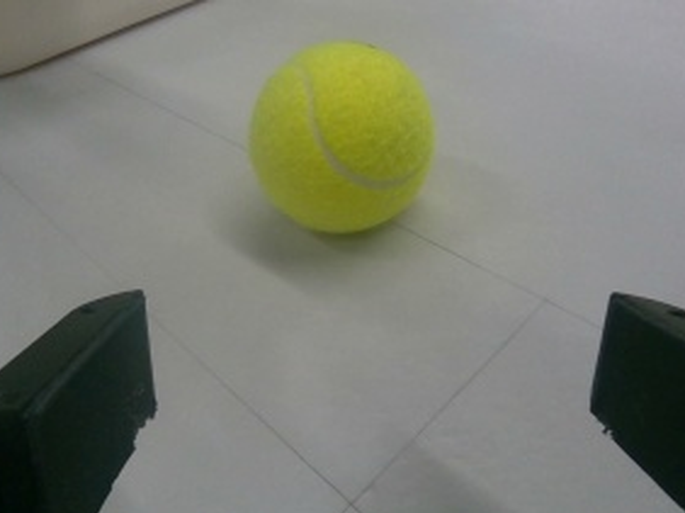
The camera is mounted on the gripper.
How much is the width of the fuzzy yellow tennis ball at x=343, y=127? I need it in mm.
61 mm.
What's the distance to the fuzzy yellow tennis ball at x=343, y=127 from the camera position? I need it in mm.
162 mm.
